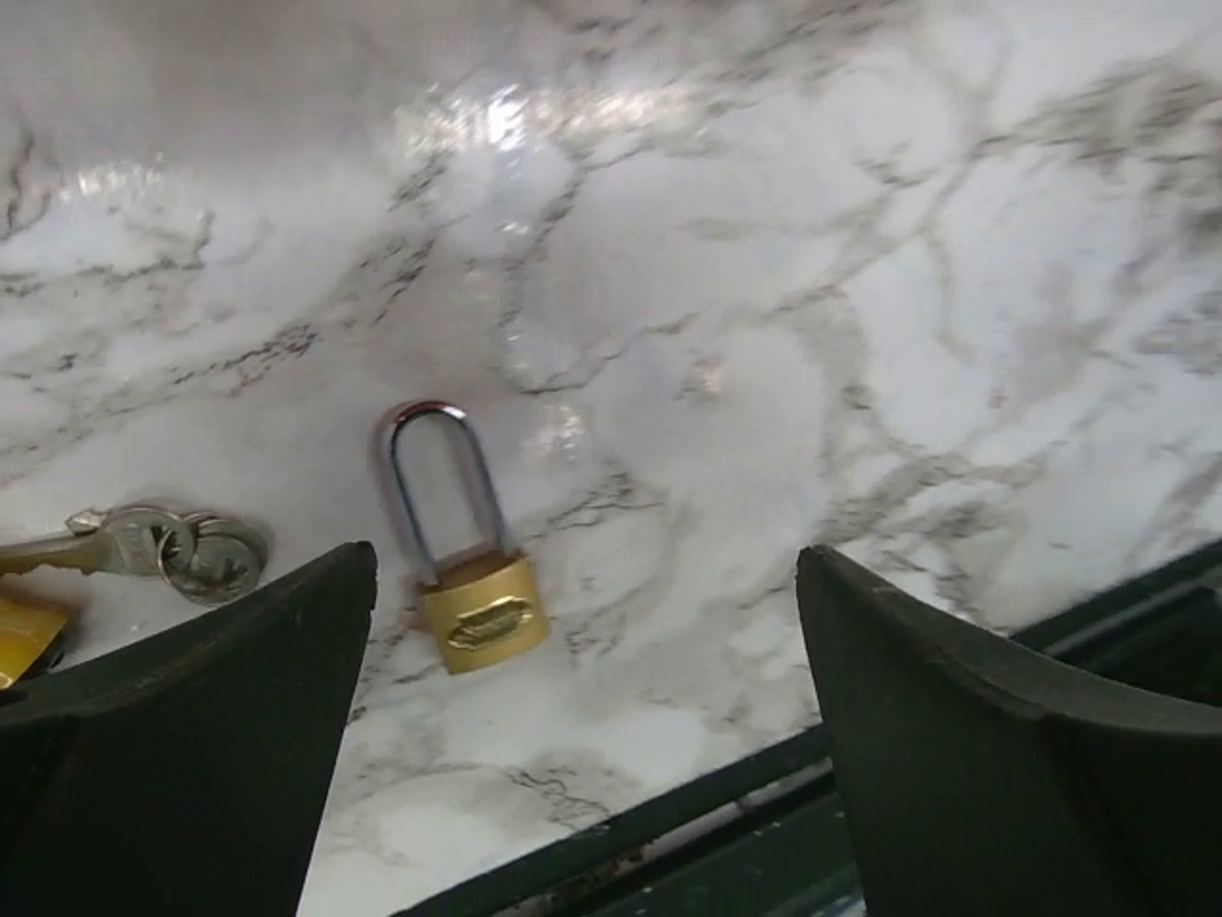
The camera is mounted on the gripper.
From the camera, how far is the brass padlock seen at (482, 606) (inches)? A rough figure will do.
roughly 8 in
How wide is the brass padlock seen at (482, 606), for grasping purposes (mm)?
roughly 24 mm
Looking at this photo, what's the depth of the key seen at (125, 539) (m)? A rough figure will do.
roughly 0.16 m
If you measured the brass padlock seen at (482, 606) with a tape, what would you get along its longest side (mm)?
roughly 73 mm
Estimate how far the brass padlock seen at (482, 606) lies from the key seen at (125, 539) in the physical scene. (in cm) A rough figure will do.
roughly 8 cm
